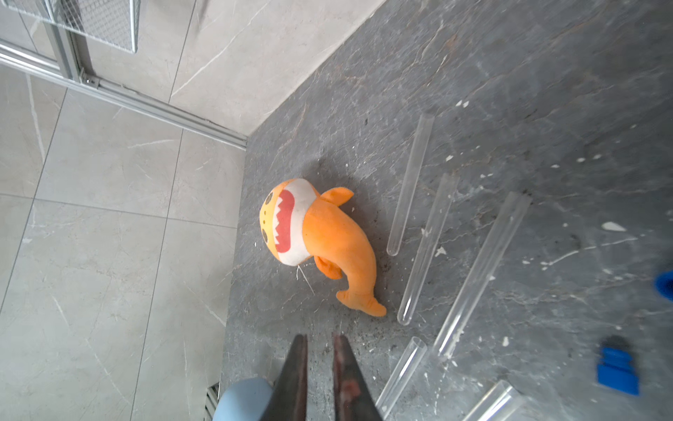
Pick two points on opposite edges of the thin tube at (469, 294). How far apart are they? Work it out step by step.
Real size ~ 15.1 cm
Edge pixels: (437, 356), (521, 195)
Size in the image = sqrt((521 - 437)**2 + (356 - 195)**2) = 182 px
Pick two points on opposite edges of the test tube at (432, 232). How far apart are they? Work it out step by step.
Real size ~ 15.3 cm
Edge pixels: (402, 324), (451, 175)
Size in the image = sqrt((451 - 402)**2 + (324 - 175)**2) = 157 px
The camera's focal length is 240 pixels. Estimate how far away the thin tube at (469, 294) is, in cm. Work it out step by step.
Depth = focal length * real size / size in the image = 240 * 15.1 / 182 = 19.9 cm
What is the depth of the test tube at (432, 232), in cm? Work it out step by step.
Depth = focal length * real size / size in the image = 240 * 15.3 / 157 = 23.4 cm
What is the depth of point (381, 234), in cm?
29.2
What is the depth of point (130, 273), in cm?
59.1
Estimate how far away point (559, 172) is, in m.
0.174
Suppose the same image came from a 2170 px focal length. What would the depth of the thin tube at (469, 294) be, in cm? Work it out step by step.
Depth = focal length * real size / size in the image = 2170 * 15.1 / 182 = 180.0 cm
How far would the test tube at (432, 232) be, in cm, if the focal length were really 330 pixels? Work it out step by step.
Depth = focal length * real size / size in the image = 330 * 15.3 / 157 = 32.2 cm
